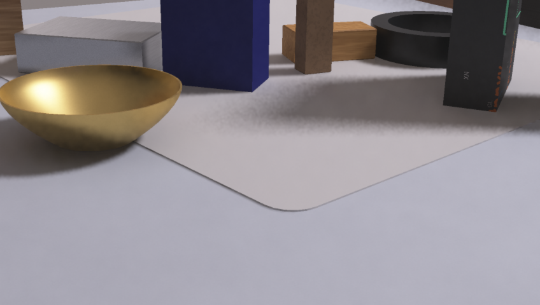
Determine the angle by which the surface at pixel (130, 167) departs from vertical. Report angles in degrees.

~90 deg

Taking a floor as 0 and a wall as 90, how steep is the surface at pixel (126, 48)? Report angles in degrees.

~90 deg

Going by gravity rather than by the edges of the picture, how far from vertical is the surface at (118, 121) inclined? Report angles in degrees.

~29 deg

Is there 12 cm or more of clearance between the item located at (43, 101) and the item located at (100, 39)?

No

